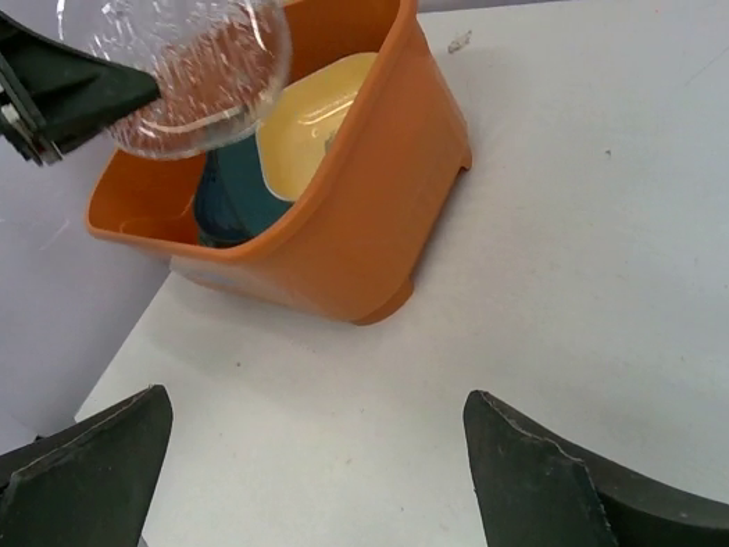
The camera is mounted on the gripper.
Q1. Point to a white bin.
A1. No white bin in view

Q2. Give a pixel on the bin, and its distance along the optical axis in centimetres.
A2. (354, 208), 40cm

